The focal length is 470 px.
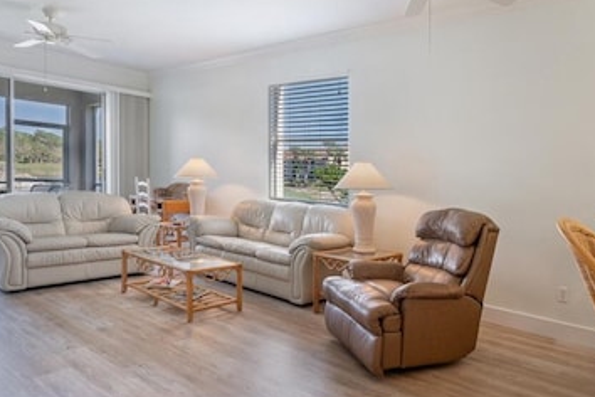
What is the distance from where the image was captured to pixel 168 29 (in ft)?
18.1

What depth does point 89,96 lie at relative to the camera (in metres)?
7.98

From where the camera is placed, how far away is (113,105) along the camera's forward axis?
7.94m

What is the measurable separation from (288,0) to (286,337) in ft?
9.64

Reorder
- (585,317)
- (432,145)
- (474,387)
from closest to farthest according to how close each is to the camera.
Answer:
(474,387) < (585,317) < (432,145)

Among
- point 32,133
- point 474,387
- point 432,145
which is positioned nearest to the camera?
point 474,387

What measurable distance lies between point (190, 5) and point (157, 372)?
129 inches

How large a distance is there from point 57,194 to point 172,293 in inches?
98.6

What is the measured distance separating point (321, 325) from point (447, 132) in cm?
209

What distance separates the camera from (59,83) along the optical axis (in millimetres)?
7428

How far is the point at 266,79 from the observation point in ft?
20.5

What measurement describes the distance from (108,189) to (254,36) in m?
3.95

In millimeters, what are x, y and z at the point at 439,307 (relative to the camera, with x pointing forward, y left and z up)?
(3042, -945, -705)

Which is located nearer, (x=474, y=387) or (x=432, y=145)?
(x=474, y=387)

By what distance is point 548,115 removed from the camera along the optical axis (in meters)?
3.57

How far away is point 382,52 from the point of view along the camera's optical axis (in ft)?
15.8

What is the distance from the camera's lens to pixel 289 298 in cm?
467

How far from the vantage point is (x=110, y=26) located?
5.52m

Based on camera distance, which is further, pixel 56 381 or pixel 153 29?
pixel 153 29

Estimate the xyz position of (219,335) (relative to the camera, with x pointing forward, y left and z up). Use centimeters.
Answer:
(387, 57, -104)

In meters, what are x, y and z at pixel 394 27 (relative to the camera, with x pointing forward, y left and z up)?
(4.66, -1.02, 1.79)

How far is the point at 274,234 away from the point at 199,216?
1.25m

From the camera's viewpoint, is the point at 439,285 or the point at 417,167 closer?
the point at 439,285
